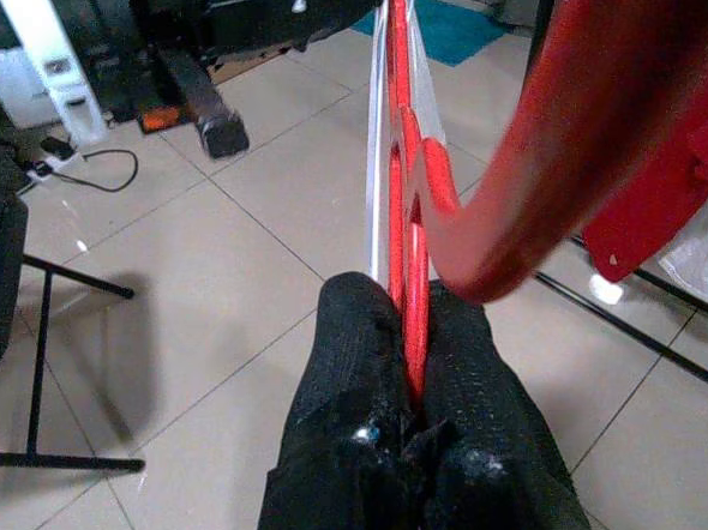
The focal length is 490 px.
- Depth-wise, how much farther is pixel (196, 356) than pixel (125, 92)?
- 32.8 in.
- Depth-wise, how much farther is pixel (633, 386) than pixel (144, 29)?
- 28.0 in.
- Depth-wise, how much farther is pixel (108, 281) than pixel (223, 444)?
- 10.6 in.
